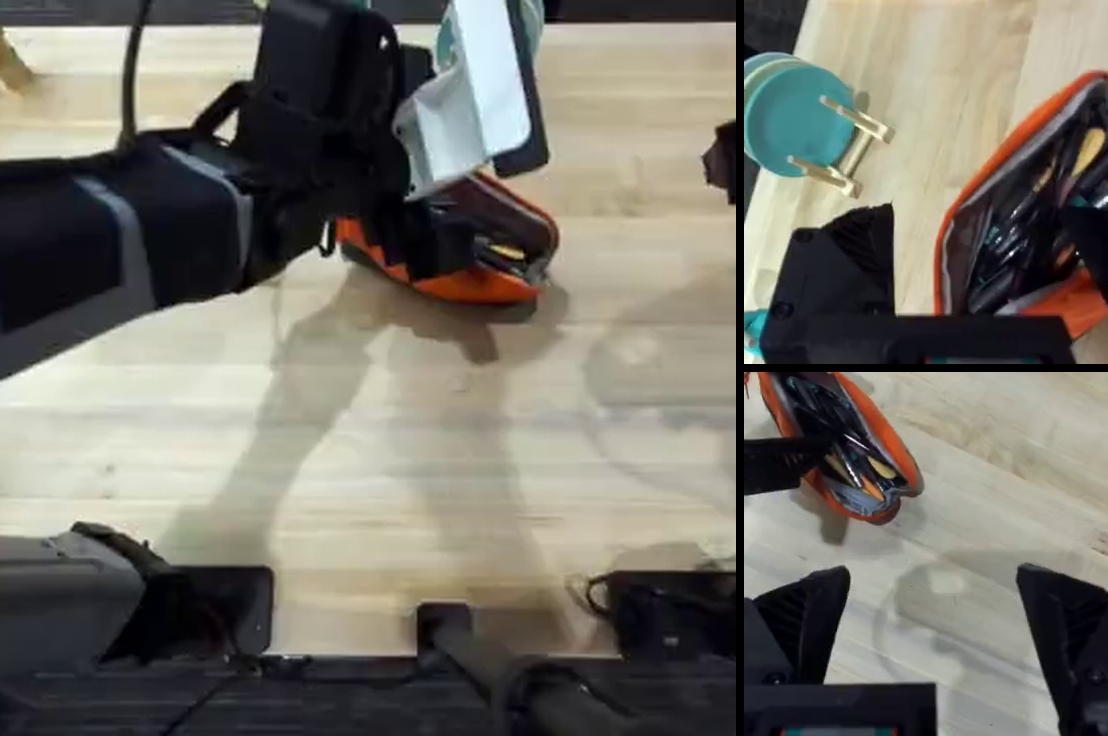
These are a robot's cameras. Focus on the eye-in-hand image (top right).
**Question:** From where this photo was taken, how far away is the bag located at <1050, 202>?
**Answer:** The camera is 27cm from the bag located at <1050, 202>.

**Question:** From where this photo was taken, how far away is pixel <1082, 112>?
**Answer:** The camera is 25cm from pixel <1082, 112>.

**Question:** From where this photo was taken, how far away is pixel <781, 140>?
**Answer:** The camera is 35cm from pixel <781, 140>.

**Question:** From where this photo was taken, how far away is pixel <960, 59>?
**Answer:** The camera is 37cm from pixel <960, 59>.

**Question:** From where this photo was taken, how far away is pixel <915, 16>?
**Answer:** The camera is 41cm from pixel <915, 16>.

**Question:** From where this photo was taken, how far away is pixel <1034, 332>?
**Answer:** The camera is 10cm from pixel <1034, 332>.

